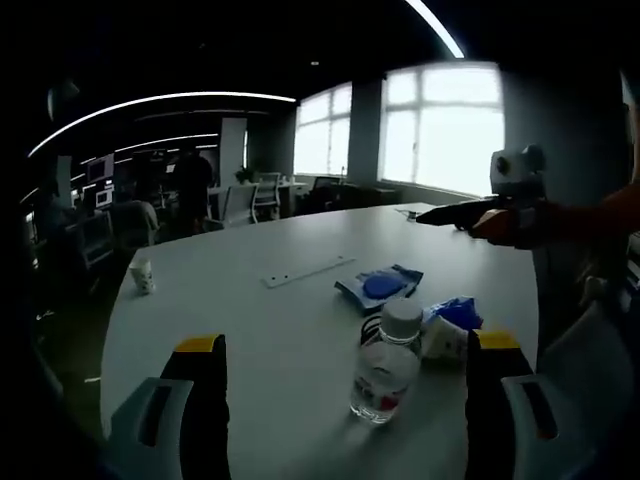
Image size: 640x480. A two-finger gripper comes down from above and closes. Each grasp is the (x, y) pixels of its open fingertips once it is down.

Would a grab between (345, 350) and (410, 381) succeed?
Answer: No

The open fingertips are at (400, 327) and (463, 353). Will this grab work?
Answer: No

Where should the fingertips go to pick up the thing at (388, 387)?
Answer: [[362, 334], [430, 350]]

